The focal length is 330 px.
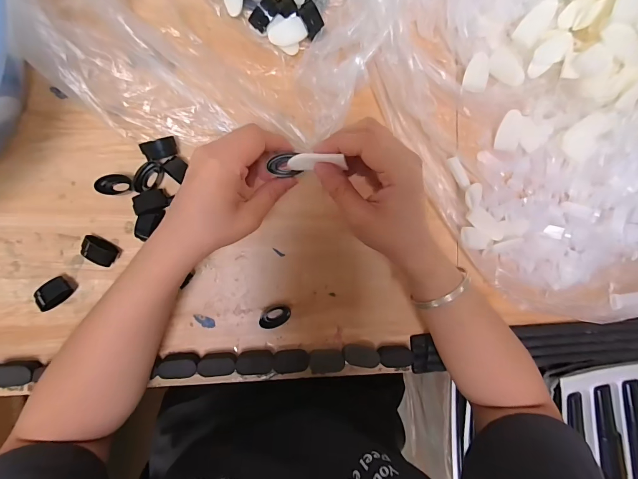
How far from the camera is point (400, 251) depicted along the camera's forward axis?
0.848ft

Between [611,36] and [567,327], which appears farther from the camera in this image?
[567,327]

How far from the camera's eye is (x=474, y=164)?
0.373m

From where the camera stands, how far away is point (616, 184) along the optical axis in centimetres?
37.9

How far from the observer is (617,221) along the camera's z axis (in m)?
0.390

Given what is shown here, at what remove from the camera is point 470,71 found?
1.163 feet

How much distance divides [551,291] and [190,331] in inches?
15.70

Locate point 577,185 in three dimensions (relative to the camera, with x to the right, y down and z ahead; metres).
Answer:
(0.301, -0.063, 0.385)

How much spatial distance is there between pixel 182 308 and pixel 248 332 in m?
0.072

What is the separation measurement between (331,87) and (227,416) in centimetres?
38.0

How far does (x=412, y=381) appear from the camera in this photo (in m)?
0.879

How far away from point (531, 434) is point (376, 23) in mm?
394

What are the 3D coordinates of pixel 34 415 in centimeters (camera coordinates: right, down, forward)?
(-23.1, 14.3, 26.9)

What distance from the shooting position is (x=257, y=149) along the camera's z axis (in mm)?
243

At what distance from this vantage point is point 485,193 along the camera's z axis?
37.3 cm

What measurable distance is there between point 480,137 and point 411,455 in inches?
33.06

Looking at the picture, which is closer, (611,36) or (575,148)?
(611,36)

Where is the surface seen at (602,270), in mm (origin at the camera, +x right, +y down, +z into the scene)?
(325, 35, 380)

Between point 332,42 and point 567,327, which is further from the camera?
point 567,327

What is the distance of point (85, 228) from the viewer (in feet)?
1.100

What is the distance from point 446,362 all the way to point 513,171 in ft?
0.740

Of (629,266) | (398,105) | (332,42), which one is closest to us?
(332,42)

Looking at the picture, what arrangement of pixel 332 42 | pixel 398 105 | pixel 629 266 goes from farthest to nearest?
1. pixel 629 266
2. pixel 398 105
3. pixel 332 42
